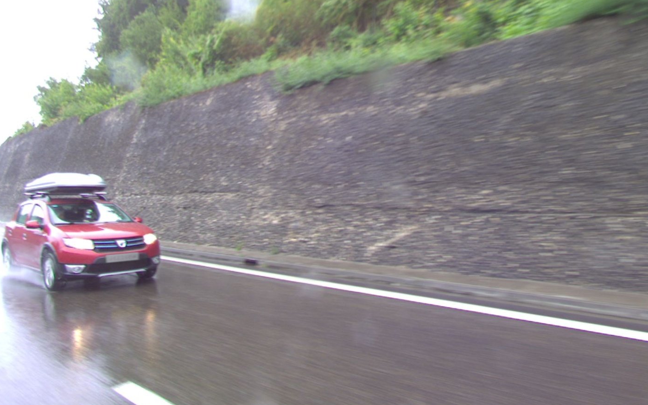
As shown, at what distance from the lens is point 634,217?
19.9 ft

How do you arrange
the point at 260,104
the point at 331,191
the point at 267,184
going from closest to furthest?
1. the point at 331,191
2. the point at 267,184
3. the point at 260,104

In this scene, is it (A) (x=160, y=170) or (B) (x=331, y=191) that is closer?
(B) (x=331, y=191)

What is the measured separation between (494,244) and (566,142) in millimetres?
1902

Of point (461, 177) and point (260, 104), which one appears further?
point (260, 104)

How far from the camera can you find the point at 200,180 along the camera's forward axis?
47.9ft

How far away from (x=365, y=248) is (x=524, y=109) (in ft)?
12.8

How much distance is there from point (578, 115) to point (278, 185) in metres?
7.05

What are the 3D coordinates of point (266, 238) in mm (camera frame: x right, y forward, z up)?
(-1389, 11483, -869)

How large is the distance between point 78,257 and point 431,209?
6.83 m

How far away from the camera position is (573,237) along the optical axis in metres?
6.56

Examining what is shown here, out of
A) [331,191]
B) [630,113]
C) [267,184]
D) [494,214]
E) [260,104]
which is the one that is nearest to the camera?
[630,113]

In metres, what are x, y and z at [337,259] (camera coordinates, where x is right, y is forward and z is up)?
(0.29, 9.68, -1.16)

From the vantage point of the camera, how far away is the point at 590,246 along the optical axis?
20.8 ft

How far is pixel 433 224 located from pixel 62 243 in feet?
22.9

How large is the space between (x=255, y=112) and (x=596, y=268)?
9.76 metres

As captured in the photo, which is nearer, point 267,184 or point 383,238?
point 383,238

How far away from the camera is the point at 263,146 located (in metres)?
12.8

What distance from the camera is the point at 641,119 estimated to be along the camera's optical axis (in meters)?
6.29

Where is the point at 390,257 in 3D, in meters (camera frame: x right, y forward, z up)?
(1.27, 8.80, -1.01)

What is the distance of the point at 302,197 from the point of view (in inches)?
434

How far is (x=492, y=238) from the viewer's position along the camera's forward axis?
291 inches

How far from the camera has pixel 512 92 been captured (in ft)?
25.3
